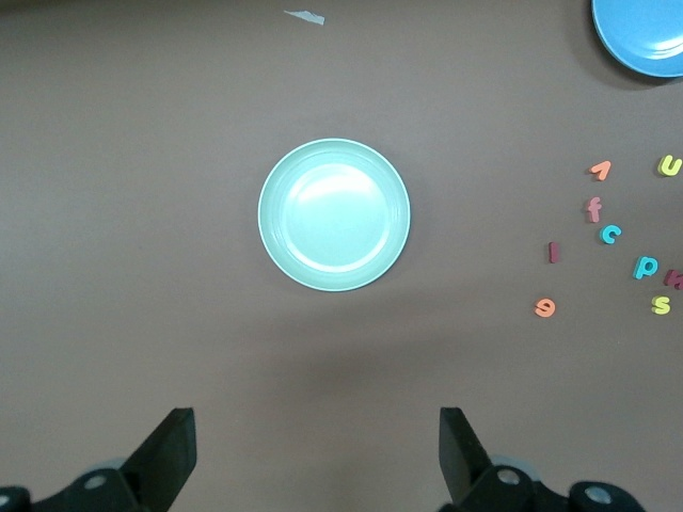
From the tips of the fingers, how far forward along the approach axis is the plate at (333, 203)? About 39.9cm
image from the wrist: is it up or down to get on the plate at (333, 203) Up
